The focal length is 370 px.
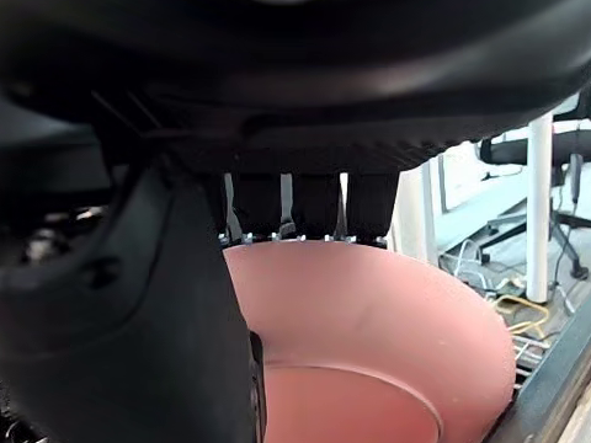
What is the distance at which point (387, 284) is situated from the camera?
0.375 ft

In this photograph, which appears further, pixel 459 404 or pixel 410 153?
pixel 459 404

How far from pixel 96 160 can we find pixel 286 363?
83mm

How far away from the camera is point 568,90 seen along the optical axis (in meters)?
0.061

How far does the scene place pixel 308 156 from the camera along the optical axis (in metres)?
0.076

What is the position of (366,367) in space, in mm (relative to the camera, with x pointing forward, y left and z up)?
(112, -21, -44)

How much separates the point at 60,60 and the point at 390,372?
110mm

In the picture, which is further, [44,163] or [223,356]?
[223,356]

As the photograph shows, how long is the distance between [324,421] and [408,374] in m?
0.056

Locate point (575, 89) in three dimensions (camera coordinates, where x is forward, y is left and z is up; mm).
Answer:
(63, -48, 23)

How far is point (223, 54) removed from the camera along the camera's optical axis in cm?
4.7

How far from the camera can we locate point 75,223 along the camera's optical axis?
0.049 metres

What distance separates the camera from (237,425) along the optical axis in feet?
0.245

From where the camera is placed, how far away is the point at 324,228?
0.132 metres

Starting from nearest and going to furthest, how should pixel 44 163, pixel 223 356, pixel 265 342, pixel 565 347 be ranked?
pixel 44 163 < pixel 223 356 < pixel 265 342 < pixel 565 347

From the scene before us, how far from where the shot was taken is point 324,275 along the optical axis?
0.114 m

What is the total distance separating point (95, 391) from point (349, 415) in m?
0.119
